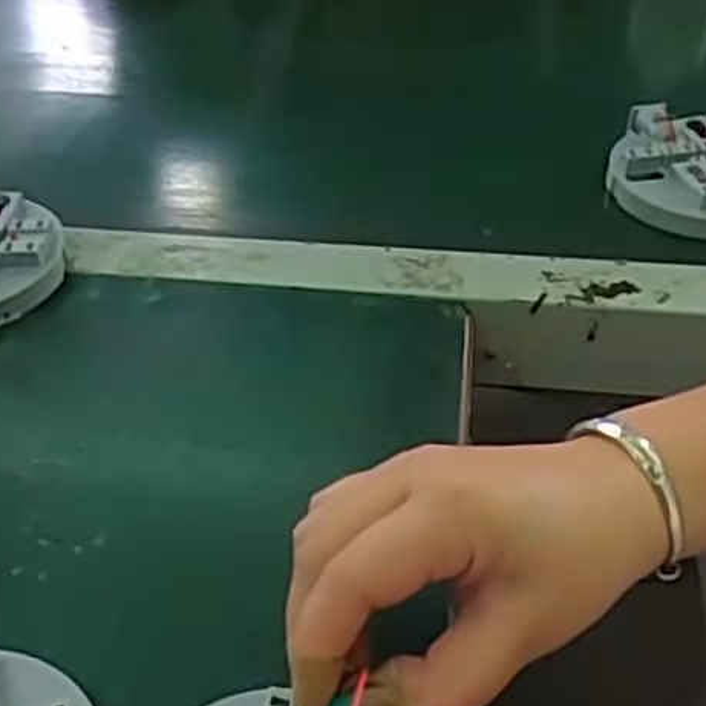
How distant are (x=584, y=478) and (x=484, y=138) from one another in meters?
0.679

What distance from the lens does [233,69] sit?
951 millimetres

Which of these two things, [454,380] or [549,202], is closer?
[454,380]

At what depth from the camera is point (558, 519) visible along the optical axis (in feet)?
0.989

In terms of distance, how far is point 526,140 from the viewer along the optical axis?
0.949 m

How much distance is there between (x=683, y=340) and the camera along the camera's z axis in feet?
1.652

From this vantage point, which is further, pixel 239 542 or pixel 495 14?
pixel 495 14

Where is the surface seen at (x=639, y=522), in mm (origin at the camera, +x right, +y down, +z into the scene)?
(93, 55, 321)

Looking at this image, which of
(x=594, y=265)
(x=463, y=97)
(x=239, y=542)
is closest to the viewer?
(x=239, y=542)

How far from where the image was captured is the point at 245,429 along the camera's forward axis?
0.432 m

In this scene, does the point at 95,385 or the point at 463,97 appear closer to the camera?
the point at 95,385

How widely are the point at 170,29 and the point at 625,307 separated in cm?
61.1

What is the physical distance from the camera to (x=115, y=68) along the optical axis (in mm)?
1008

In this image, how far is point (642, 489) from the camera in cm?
32.2

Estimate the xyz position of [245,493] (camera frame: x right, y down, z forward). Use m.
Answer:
(-0.045, 0.059, 0.410)

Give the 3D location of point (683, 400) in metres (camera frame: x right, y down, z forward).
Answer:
(0.124, 0.018, 0.370)

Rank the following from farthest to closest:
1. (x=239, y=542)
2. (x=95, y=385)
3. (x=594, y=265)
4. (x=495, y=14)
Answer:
(x=495, y=14), (x=594, y=265), (x=95, y=385), (x=239, y=542)

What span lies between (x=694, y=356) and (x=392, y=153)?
21.92 inches

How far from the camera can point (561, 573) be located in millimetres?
300

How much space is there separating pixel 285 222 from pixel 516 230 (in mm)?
251

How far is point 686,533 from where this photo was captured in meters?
0.336

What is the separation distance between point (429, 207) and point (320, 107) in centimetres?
16.0

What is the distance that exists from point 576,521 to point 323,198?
79.9 cm
